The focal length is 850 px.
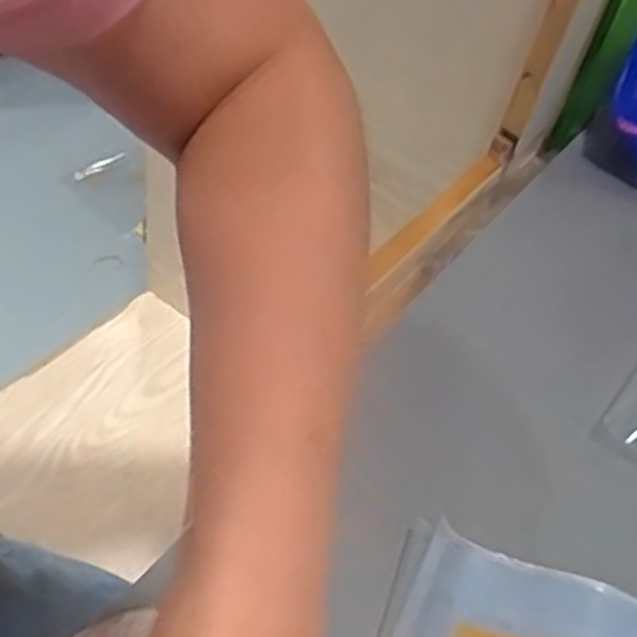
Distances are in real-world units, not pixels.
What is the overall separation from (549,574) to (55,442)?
56.8 centimetres

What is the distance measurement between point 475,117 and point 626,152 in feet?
0.337

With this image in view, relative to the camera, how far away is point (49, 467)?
30.03 inches

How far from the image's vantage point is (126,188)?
1461 millimetres

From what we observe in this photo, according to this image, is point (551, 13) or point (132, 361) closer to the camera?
point (551, 13)

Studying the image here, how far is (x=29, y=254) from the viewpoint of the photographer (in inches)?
60.10

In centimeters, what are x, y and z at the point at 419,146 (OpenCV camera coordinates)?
(7.6, -12.8, 66.0)

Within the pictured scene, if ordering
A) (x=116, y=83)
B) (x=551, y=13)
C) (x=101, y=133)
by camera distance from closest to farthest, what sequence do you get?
(x=116, y=83), (x=551, y=13), (x=101, y=133)

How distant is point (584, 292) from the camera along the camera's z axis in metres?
0.581

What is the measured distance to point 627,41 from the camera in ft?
1.814

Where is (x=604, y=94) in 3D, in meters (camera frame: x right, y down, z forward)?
(0.186, -0.144, 0.577)

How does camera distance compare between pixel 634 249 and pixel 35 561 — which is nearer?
pixel 35 561

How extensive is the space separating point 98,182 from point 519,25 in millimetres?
1108

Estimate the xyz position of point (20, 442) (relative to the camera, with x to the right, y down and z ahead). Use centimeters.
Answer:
(-28.0, 11.7, 78.1)

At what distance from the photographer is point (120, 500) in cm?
74.7

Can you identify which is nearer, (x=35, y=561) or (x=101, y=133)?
(x=35, y=561)

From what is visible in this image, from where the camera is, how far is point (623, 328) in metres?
0.576

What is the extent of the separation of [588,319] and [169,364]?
1.511ft

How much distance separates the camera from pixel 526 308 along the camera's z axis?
0.612 metres

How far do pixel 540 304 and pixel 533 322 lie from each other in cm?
1.6

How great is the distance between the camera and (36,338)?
4.814 ft

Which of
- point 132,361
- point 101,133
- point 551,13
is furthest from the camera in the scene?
point 101,133

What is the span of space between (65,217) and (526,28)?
3.768ft
